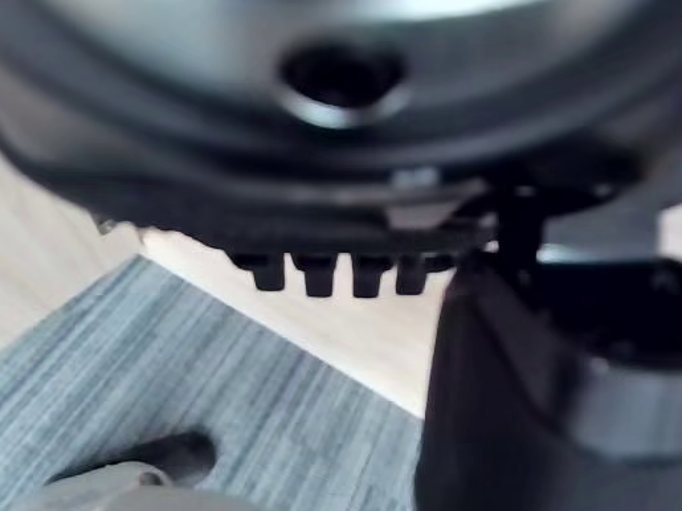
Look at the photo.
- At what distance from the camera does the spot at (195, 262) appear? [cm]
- 57.9 centimeters
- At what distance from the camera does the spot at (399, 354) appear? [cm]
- 57.3 centimeters
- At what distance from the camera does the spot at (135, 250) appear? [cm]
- 58.1 centimeters
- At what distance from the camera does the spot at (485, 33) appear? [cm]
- 4.2 centimeters
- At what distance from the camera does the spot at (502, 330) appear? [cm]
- 4.5 centimeters
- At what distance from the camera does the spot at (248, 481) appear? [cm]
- 51.0 centimeters
